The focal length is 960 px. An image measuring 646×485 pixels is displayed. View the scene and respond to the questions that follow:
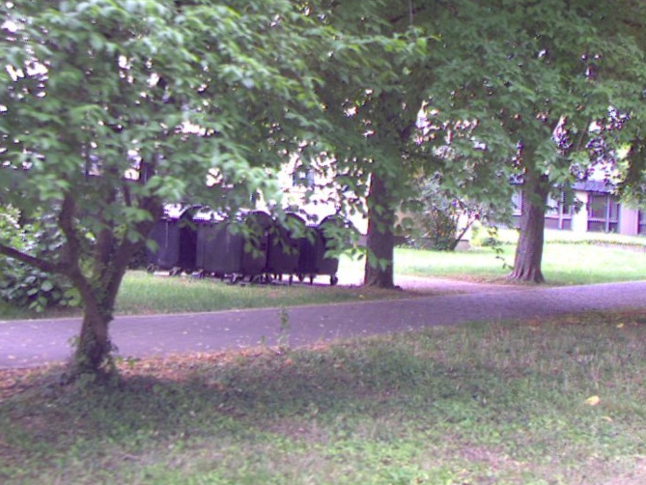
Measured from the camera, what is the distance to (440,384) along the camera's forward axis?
782 centimetres

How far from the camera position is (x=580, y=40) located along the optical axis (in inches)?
258

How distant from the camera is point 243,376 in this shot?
25.3ft

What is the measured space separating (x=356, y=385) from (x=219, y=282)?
9.47 meters

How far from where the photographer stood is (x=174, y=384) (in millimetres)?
7122

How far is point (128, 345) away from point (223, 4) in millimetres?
5332

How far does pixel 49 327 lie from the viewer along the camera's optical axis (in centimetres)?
980

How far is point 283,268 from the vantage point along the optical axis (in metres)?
19.3

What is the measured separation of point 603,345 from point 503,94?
5350 mm

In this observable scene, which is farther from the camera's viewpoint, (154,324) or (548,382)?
(154,324)

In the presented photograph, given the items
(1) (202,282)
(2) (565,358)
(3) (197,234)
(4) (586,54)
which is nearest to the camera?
(4) (586,54)

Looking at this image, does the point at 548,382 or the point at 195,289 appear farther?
the point at 195,289

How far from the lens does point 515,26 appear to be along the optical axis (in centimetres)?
616

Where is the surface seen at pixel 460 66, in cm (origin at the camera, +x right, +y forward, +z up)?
(77, 576, 98)

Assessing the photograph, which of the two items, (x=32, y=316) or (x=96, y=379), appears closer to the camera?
(x=96, y=379)

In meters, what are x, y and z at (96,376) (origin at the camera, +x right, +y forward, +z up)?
(-1.68, 6.94, -0.96)

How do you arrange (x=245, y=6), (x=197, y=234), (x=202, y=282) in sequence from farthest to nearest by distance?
1. (x=197, y=234)
2. (x=202, y=282)
3. (x=245, y=6)

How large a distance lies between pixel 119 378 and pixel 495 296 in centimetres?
1208

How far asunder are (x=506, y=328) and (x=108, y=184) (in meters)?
8.54

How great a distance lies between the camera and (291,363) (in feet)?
27.8

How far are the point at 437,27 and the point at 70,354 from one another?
136 inches

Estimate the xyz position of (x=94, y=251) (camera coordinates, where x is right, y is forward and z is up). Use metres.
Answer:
(-1.59, 6.49, -0.06)

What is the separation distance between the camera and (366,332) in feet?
34.3
